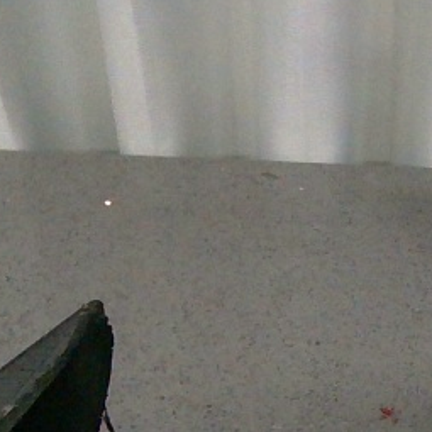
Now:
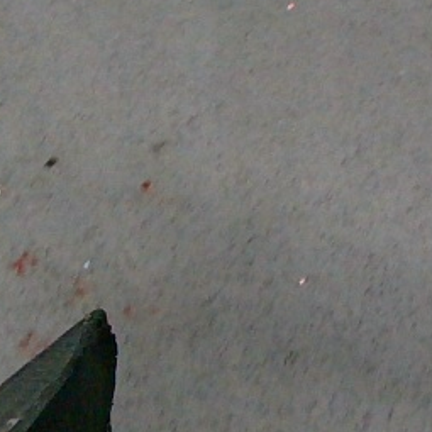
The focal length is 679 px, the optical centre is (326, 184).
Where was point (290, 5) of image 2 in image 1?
[108, 201]
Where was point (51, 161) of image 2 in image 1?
out of view
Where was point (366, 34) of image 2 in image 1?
[181, 216]
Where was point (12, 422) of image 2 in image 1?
on the gripper
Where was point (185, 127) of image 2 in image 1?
[16, 325]
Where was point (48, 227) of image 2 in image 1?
out of view
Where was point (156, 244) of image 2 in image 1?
out of view
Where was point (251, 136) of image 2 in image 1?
hidden
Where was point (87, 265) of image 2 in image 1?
out of view
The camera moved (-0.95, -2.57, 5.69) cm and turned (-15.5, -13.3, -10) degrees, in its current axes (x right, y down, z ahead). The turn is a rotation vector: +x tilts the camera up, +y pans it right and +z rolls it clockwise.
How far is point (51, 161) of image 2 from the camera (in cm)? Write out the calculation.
Same point in image 1: out of view, so can't triangulate
Depth by eye: about 40.9 cm
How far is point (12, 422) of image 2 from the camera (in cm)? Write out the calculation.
Same point in image 1: it moves with the camera, so can't triangulate
Depth by eye: about 7.2 cm
